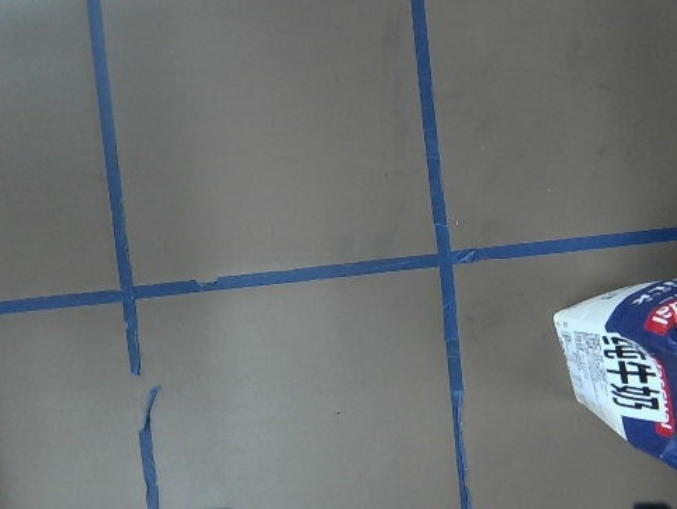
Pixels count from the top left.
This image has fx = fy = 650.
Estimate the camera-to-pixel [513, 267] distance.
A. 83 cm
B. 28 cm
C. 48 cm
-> C
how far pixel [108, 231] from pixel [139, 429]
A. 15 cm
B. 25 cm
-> A
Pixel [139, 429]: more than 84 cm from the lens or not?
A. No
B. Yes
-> A
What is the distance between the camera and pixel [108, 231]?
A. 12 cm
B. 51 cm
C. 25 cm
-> B
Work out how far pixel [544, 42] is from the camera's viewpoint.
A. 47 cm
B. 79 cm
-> A
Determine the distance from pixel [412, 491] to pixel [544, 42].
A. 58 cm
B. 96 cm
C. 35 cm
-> C
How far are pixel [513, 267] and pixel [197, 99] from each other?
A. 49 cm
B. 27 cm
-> B
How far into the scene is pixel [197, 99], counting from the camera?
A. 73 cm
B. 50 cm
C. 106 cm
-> B
